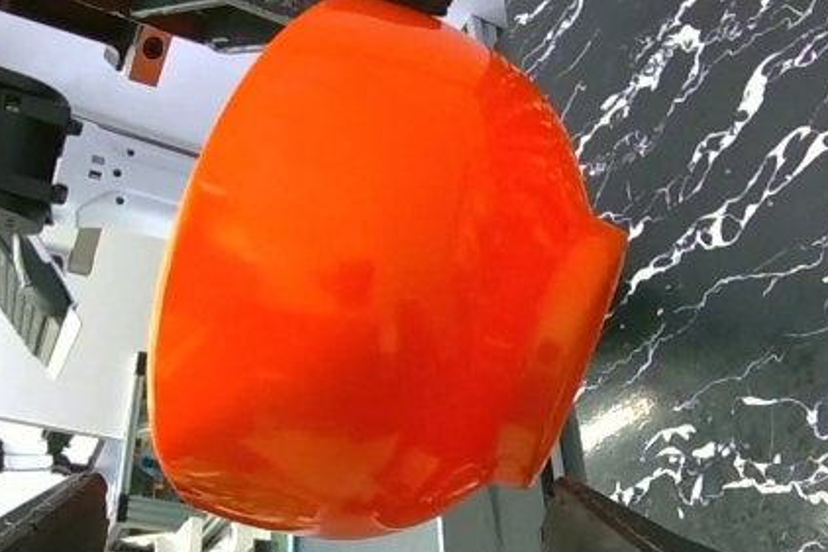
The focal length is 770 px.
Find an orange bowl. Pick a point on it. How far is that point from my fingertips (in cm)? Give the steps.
Where the fingertips would meet: at (318, 486), depth ≈ 14.9 cm
Orange bowl: at (391, 270), depth ≈ 11.4 cm
Ahead = object depth − fingertip depth = 11.4 − 14.9 = -3.5 cm
Right of the fingertips ≈ 1.1 cm
Down from the fingertips ≈ -3.6 cm
Distance = √(ahead² + right² + down²) = √((-3.5)² + 1.1² + (-3.6)²) = 5.1 cm
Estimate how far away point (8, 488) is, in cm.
323.2
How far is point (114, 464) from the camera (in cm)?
274.3
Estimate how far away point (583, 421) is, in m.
0.500
